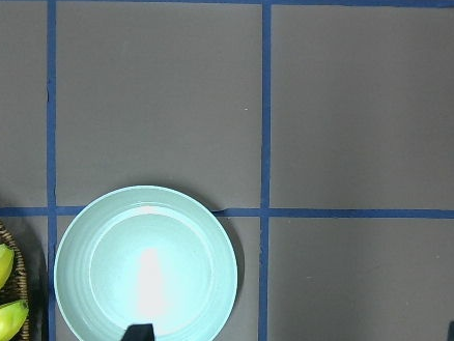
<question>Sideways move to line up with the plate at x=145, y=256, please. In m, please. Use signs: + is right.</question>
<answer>-0.152</answer>
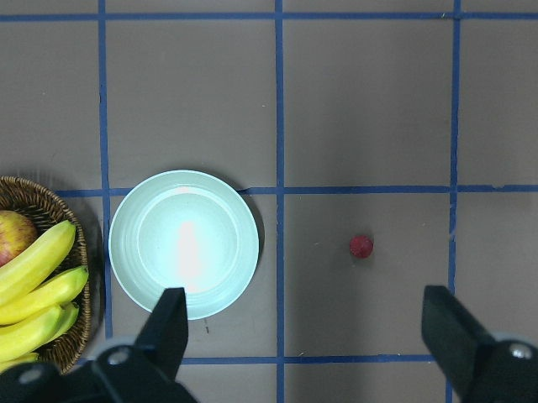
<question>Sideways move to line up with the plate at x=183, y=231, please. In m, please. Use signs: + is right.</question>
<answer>-0.144</answer>
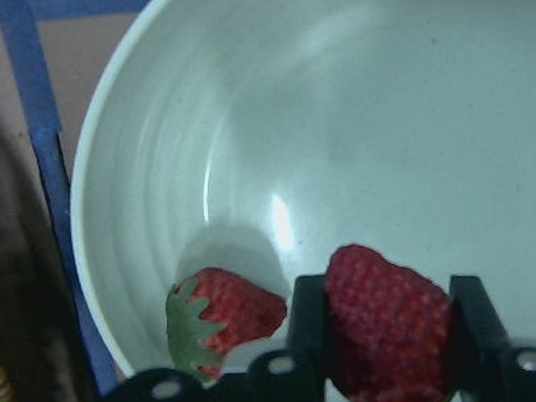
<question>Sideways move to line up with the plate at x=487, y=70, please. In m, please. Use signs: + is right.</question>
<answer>+0.027</answer>
